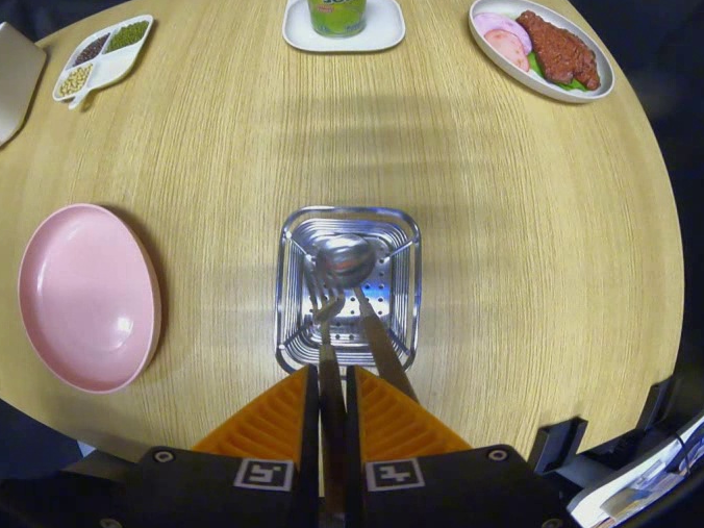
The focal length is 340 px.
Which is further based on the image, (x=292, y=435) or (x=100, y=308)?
(x=100, y=308)

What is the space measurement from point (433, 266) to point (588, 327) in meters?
0.174

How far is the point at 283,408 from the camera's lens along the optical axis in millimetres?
108

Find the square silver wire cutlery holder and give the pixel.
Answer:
(295,305)

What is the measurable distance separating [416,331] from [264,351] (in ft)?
0.409

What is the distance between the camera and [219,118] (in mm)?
288

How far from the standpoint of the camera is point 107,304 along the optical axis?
267mm

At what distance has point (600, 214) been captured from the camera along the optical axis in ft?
0.890

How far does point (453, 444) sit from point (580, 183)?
0.310m

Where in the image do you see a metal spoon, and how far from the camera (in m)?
(349, 262), 0.267 m

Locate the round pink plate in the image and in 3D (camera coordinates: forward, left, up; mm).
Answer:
(86, 296), at (267, 264, -45)

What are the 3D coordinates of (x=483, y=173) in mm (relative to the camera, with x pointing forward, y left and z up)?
(277, -118, 90)

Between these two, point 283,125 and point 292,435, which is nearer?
point 292,435

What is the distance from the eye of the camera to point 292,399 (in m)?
0.116

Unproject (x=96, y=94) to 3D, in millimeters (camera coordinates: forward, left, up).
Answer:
(294, 331, 244)

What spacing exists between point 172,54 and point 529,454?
65.0 cm

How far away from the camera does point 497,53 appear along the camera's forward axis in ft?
0.860

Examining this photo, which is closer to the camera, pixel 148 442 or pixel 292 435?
pixel 292 435

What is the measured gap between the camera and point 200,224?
27.8cm

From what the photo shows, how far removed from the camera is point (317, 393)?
121 mm
